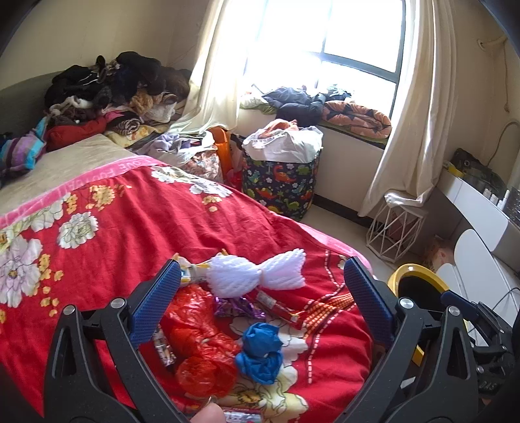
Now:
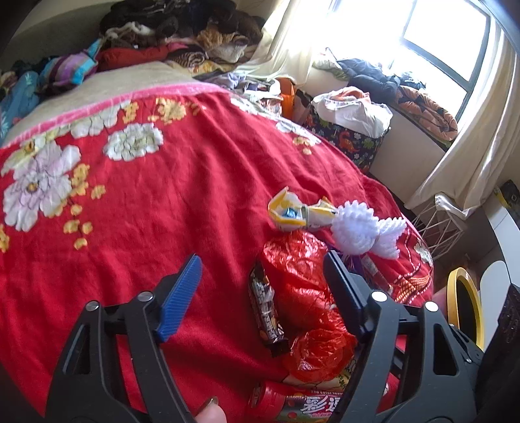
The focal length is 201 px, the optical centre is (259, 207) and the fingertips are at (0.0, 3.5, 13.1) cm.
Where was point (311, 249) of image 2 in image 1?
[195, 299]
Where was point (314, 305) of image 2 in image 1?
[187, 340]
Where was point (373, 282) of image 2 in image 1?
[273, 314]
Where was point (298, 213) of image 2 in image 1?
[186, 272]
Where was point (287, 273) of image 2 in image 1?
[171, 319]
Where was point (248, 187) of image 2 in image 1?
[153, 258]
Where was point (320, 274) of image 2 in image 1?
[198, 317]
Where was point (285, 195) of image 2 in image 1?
[177, 259]
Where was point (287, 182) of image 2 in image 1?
[188, 245]
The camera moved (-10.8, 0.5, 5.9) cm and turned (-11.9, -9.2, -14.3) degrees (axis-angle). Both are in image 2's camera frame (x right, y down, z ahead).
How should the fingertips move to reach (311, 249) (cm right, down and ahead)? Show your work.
In image 1: (195, 299)
Lens distortion: too large to triangulate
Depth ≈ 17.6 cm
Right of the camera ≈ 4.7 cm
Down from the camera ≈ 3.8 cm
Offset = (right, down, depth) - fingertips = (4.7, 3.8, 17.6) - (0.0, 3.5, 13.1) = (4.7, 0.3, 4.5) cm
Between the fingers? no
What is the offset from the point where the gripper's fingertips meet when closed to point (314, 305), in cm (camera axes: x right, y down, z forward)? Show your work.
In image 1: (187, 340)
Lens distortion: too large to triangulate
Depth ≈ 12.9 cm
Right of the camera ≈ 4.0 cm
Down from the camera ≈ 7.1 cm
Offset = (right, down, depth) - fingertips = (4.0, 7.1, 12.9) - (0.0, 3.5, 13.1) = (4.0, 3.6, -0.2) cm
Between the fingers? no
